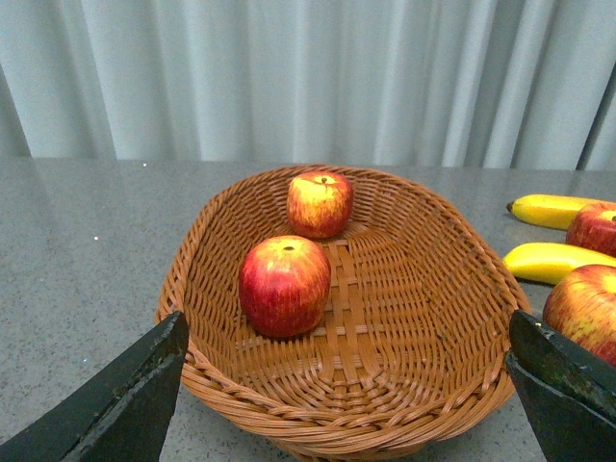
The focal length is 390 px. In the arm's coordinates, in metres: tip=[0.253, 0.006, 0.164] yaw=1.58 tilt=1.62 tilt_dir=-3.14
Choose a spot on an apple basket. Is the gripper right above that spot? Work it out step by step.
Apple basket: at (398, 371)
Spot straight below the gripper: below the picture
Error right in the picture ≈ 0.057 m
Error up in the picture ≈ 0.108 m
Picture right, in the arm's axes = (cos(yaw), sin(yaw)) = (cos(1.58), sin(1.58)) = (-0.009, 1.000)
Picture up, in the arm's axes = (-sin(yaw), cos(yaw)) = (-1.000, -0.009)
Move = error right · picture right + error up · picture up = 0.057 · (-0.009, 1.000) + 0.108 · (-1.000, -0.009) = (-0.109, 0.056) m
Target = tip + move = (0.253, 0.006) + (-0.109, 0.056) = (0.144, 0.062) m
Distance to move = √((-0.109)² + 0.056²) = 0.123 m
Lined up (within 0.02 m)? 0.123 ≥ 0.02, so no
